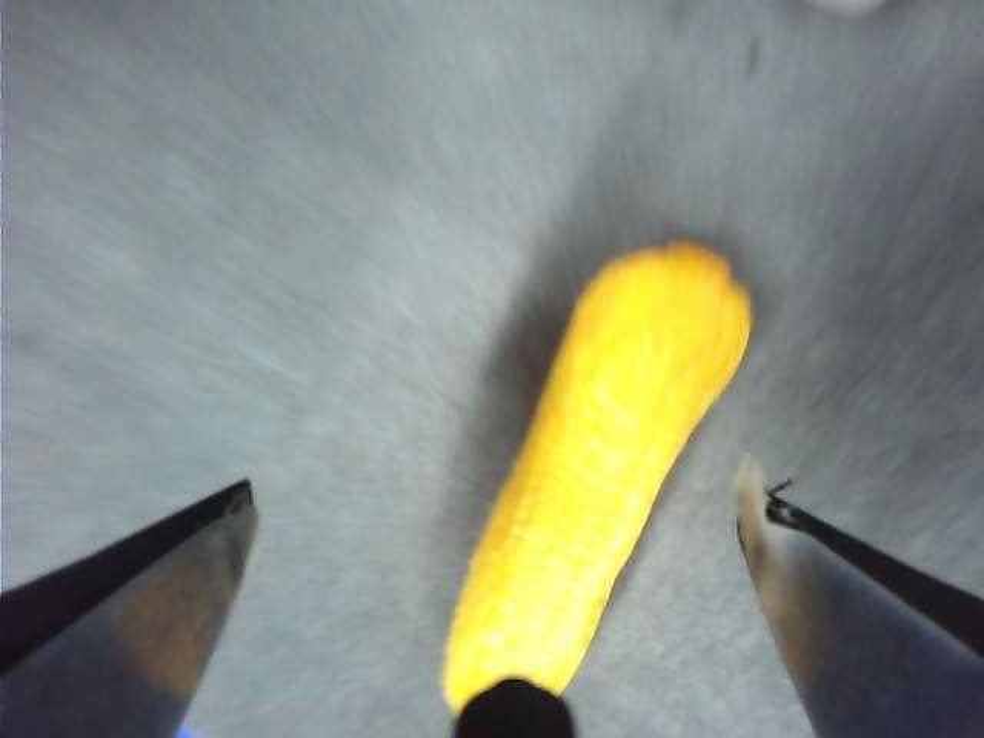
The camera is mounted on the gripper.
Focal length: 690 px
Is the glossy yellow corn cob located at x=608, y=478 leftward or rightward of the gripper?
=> Right.
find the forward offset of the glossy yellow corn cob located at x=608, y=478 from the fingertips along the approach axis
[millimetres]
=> 17 mm.
